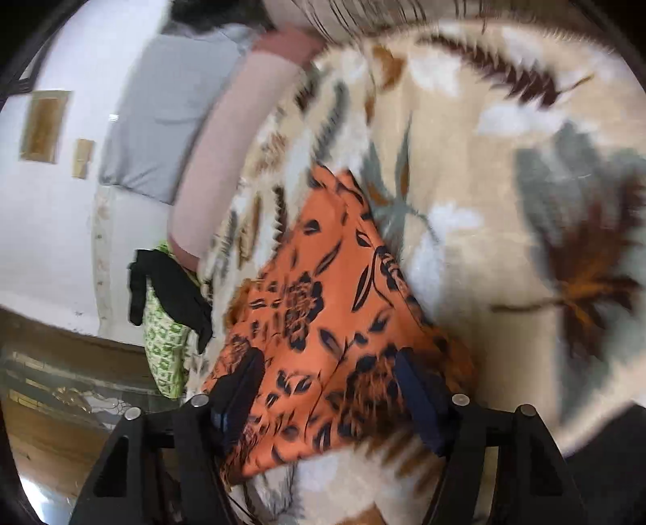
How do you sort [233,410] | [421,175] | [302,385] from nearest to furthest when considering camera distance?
[233,410] < [421,175] < [302,385]

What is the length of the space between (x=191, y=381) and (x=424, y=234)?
0.855 m

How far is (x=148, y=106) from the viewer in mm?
458

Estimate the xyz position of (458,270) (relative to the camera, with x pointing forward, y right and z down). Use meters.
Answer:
(0.137, 0.080, -0.008)

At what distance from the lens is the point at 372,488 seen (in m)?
0.140

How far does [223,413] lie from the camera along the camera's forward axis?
0.070m

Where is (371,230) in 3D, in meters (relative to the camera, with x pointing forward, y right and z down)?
(0.173, 0.032, -0.038)

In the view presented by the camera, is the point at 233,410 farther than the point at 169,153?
No

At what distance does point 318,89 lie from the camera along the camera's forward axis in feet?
1.278

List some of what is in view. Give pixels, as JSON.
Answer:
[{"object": "white wall", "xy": [52, 242]}]

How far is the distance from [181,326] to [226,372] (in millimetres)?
406

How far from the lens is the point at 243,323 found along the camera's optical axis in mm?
339

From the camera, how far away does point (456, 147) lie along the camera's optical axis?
0.145 metres

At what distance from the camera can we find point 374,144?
225 millimetres

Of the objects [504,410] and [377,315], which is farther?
[377,315]

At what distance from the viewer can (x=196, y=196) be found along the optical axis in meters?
0.605

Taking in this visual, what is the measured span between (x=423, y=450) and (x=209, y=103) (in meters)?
0.826

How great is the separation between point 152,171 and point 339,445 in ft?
2.845
